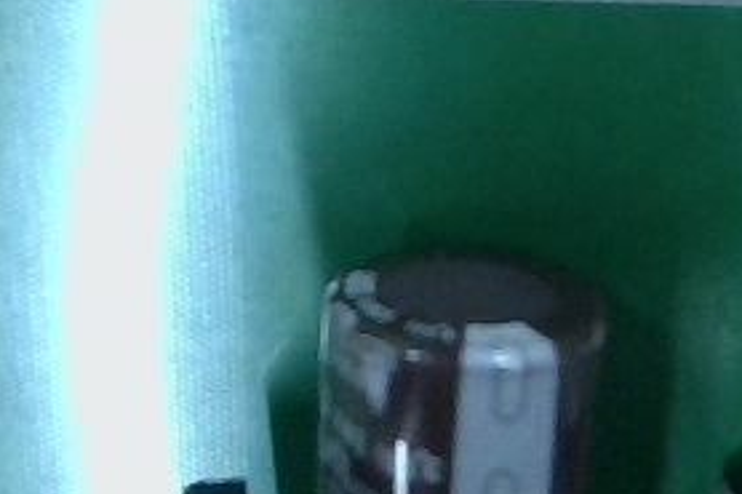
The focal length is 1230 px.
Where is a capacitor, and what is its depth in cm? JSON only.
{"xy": [455, 356], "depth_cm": 12.3}
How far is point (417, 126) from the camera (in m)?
0.146
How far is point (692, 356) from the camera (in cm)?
14.6
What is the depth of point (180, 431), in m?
0.161
